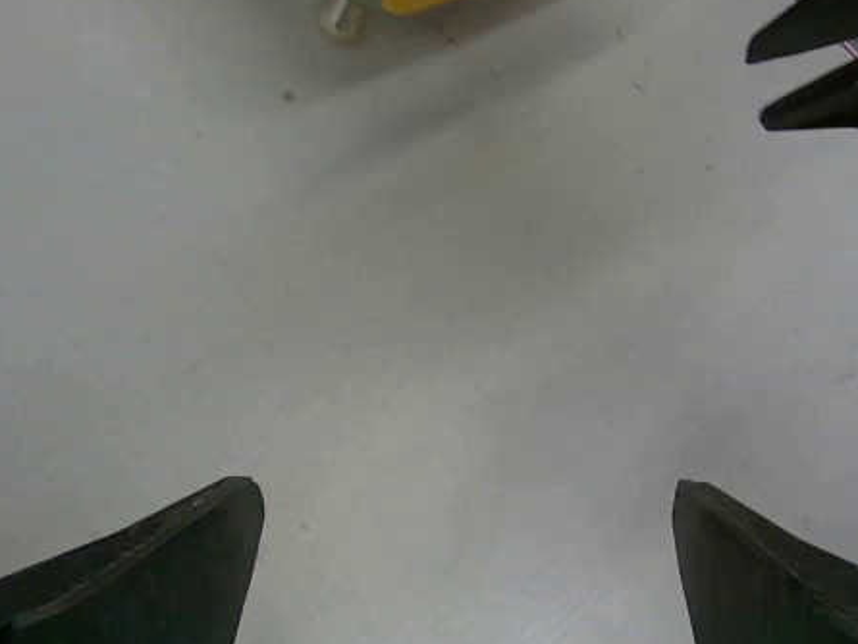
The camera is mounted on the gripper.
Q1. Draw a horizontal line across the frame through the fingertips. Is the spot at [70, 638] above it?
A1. No

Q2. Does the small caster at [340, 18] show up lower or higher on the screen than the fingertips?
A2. Higher

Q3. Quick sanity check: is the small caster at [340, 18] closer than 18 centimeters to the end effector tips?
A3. No

